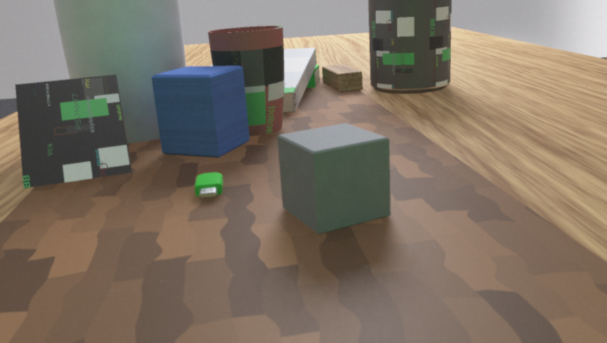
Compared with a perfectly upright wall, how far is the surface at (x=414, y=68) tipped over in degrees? 0 deg
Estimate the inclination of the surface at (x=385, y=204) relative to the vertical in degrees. 0 deg
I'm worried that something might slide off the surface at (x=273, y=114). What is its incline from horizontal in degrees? 83 deg
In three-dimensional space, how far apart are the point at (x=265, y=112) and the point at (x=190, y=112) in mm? 63 mm
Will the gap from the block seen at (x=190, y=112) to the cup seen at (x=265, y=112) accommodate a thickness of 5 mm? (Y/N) Y
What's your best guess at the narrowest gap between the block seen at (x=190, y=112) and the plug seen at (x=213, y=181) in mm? 45 mm
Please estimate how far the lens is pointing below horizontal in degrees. 18 deg
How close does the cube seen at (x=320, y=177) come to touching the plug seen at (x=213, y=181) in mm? 37 mm
